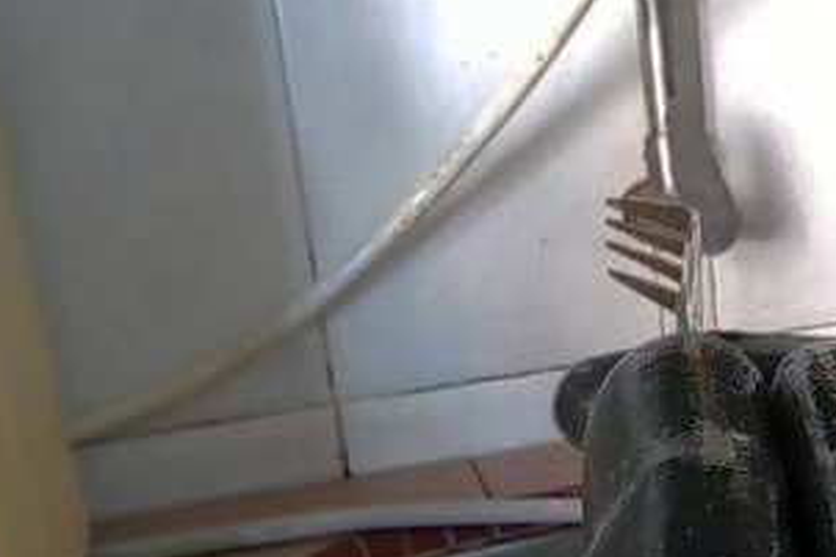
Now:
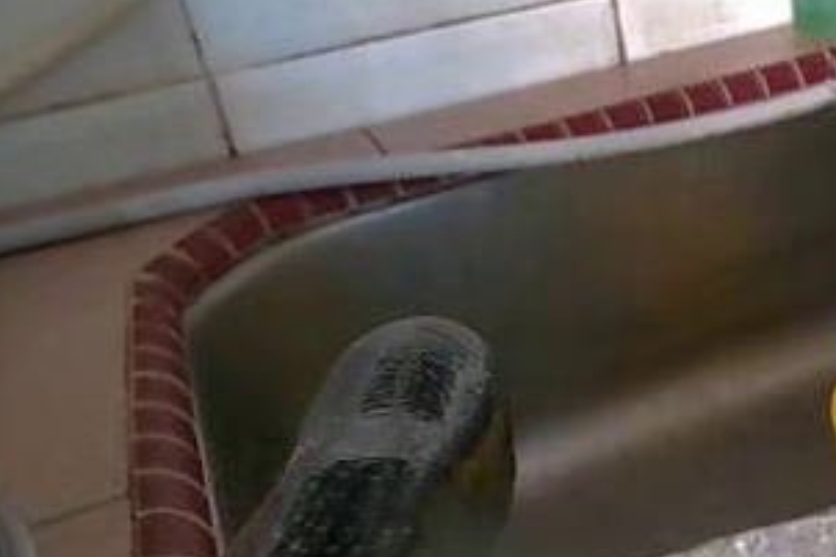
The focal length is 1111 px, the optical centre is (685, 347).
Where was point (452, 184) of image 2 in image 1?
[547, 530]
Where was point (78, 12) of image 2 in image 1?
[233, 345]
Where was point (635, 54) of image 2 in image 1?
hidden
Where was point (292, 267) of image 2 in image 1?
out of view
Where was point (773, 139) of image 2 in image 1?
out of view
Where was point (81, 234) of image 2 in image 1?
[198, 554]
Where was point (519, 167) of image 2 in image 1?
hidden
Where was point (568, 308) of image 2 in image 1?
out of view
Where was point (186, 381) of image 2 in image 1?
out of view
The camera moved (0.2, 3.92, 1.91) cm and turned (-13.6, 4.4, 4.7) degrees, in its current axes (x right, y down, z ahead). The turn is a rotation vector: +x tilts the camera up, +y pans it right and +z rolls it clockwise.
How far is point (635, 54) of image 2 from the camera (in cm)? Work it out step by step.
Match in image 1: hidden, so can't triangulate
Depth ~ 57.1 cm
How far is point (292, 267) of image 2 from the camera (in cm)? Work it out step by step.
Match in image 1: out of view, so can't triangulate
Depth ~ 43.1 cm
